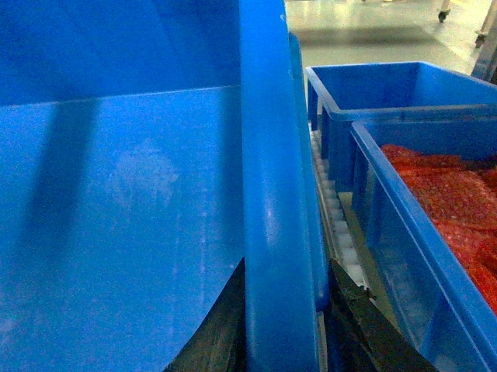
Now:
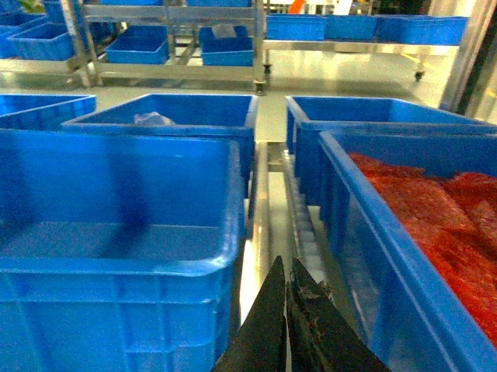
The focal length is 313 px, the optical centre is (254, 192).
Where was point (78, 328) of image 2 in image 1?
out of view
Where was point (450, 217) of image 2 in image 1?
[492, 215]
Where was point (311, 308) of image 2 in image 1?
on the gripper
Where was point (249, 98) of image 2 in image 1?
hidden
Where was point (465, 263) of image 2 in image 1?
out of view
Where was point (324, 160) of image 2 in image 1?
[356, 152]
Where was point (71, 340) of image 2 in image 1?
out of view
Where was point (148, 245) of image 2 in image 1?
hidden
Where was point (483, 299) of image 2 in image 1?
out of view
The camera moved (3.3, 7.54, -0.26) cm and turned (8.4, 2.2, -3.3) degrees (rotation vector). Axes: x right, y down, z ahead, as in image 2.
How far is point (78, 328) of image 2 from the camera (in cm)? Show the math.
Same point in image 1: out of view, so can't triangulate
Depth by eye ≈ 21.9 cm
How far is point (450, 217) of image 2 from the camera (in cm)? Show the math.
Same point in image 1: (492, 215)
Lens distortion: small
Corrected for the turn = (492, 215) rotated by (-8.4, -2.2, 3.3) degrees = (476, 274)
Parallax in y = 274 − 217 = 57 px
Pixels from centre = 274 − 192 = 82 px
Depth = (focal length × move down − pixels from centre × move ahead) ÷ parallax = (313 × 7.54 − 82 × (-0.26)) ÷ 57 = (2360.02 − (-21.32)) ÷ 57 = 2381.34 ÷ 57 = 41.8 cm
